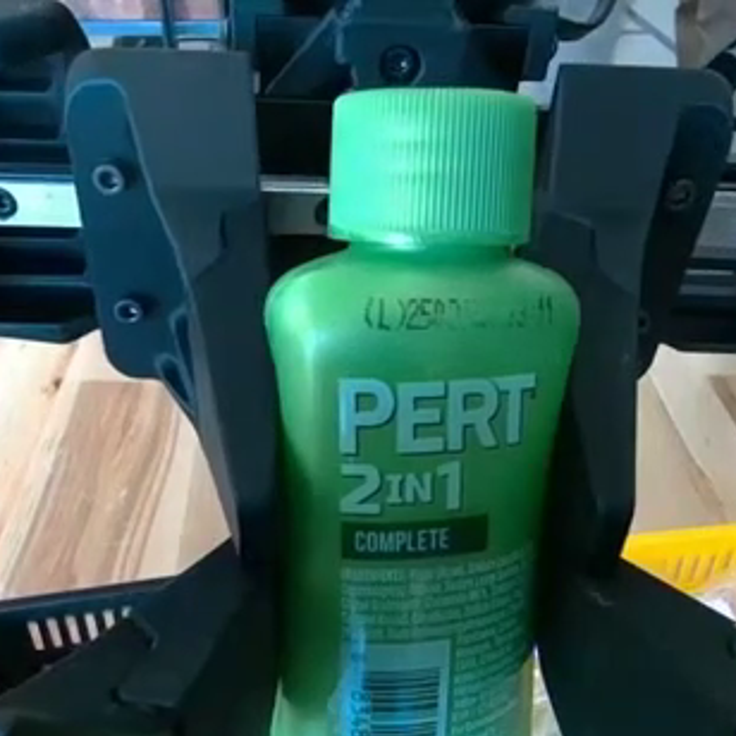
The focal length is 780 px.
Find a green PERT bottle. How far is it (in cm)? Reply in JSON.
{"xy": [419, 323], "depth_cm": 8.0}
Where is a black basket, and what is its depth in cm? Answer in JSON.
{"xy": [27, 632], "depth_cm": 28.9}
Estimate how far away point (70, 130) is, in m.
0.12
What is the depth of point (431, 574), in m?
0.09
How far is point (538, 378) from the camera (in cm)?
8.5
